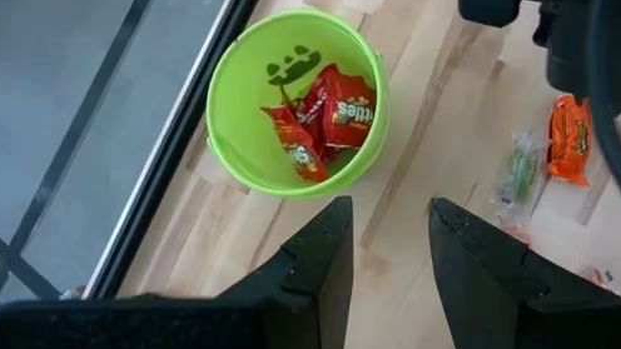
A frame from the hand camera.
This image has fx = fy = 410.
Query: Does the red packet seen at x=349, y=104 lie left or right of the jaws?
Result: left
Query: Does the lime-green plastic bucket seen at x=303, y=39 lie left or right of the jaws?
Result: left
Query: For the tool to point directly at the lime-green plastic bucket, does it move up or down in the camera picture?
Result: up
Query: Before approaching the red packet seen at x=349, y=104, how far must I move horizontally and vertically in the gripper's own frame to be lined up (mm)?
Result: 16 left and 34 down
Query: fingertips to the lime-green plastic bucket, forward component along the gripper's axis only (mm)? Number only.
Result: 274
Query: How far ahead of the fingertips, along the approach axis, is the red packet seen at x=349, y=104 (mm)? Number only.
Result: 251
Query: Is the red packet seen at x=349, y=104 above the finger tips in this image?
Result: yes
